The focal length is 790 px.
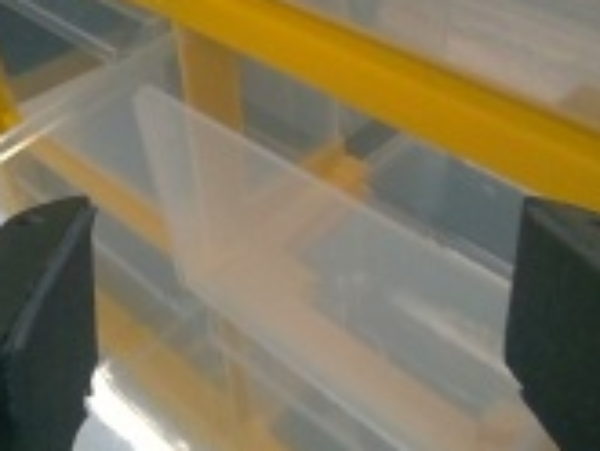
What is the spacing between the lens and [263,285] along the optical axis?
0.195 meters

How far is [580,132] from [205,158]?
8.1 centimetres

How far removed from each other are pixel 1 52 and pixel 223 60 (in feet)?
0.422

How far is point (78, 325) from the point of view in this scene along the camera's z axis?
9.0 centimetres

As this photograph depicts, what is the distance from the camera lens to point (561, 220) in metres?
0.108

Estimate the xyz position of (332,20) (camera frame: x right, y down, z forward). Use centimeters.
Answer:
(0.6, -4.1, 15.6)

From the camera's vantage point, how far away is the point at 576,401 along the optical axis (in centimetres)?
9.3

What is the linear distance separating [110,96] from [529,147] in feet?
0.309

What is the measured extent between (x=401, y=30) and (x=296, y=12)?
0.024m

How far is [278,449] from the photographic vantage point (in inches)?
12.04

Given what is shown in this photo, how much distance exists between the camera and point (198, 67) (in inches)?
7.38

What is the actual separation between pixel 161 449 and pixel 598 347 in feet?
0.897

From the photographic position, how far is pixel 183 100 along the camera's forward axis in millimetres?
192

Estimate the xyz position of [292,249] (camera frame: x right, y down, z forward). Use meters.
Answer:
(-0.002, 0.005, 0.179)

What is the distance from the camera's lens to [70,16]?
202 millimetres

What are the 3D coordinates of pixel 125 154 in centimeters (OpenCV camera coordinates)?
(-4.3, -1.7, 18.8)

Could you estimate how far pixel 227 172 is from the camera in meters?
0.175
